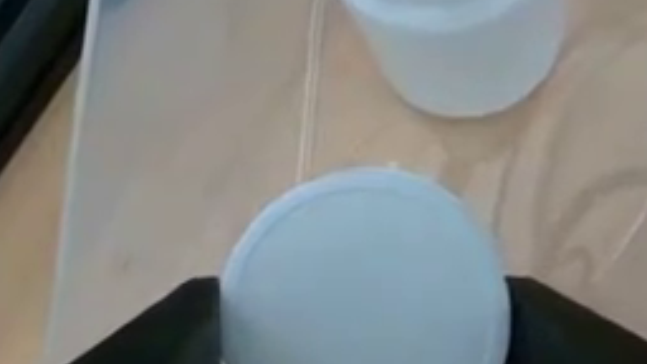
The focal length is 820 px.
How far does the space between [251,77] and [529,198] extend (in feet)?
0.218

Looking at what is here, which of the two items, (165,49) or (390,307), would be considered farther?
(165,49)

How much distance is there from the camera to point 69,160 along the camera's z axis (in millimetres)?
190

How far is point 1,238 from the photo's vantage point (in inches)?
7.63

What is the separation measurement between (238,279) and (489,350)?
0.031 meters

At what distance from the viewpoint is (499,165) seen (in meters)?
0.169

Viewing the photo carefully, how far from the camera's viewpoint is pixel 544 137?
0.168 metres

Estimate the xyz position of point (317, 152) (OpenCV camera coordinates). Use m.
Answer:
(-0.002, -0.006, 0.178)

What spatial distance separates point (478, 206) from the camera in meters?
0.168

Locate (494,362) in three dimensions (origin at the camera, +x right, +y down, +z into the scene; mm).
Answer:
(20, 21, 98)

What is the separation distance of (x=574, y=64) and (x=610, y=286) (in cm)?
4.6

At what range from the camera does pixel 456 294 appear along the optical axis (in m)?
0.099

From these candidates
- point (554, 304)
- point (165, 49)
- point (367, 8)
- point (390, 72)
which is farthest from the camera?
point (165, 49)

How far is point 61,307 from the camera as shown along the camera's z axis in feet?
0.611

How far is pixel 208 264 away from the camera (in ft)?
0.588

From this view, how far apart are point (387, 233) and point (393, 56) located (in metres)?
0.052

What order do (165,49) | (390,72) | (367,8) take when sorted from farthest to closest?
(165,49), (390,72), (367,8)

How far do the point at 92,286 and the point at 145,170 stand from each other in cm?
2.9

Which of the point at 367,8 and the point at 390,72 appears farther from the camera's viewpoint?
the point at 390,72

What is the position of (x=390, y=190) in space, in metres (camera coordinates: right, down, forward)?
(0.008, 0.001, 0.101)

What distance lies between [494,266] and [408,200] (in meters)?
0.013

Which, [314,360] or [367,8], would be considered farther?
[367,8]

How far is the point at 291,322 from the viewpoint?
0.099 m
